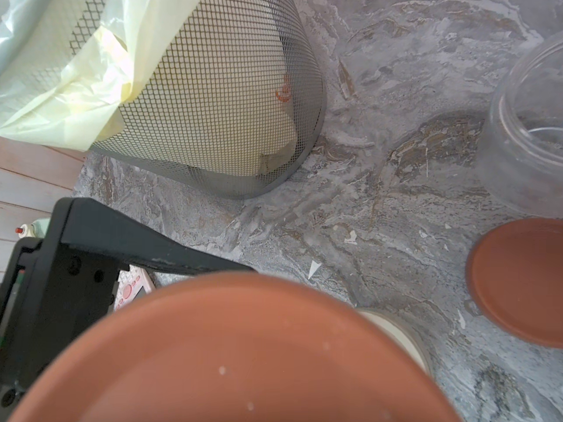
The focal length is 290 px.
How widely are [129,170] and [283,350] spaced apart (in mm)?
529

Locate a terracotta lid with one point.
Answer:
(241, 377)

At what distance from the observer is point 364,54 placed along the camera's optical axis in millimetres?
350

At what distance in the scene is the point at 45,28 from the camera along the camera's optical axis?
0.111 m

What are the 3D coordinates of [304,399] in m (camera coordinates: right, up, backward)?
(0.005, -0.039, -0.068)

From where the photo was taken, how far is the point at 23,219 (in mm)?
576

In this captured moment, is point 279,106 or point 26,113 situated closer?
point 26,113

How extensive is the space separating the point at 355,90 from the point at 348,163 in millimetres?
82

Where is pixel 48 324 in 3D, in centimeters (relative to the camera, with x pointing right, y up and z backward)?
(-9.0, -4.1, -10.1)

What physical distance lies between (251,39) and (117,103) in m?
0.131

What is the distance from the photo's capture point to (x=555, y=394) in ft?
0.779

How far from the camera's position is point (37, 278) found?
0.328 ft

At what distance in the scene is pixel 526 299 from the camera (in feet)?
0.788

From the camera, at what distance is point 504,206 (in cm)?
27.2

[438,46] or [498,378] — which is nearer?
[498,378]

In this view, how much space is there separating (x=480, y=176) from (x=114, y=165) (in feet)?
1.837

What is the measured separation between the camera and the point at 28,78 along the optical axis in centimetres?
12.4

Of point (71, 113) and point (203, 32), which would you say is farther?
point (203, 32)
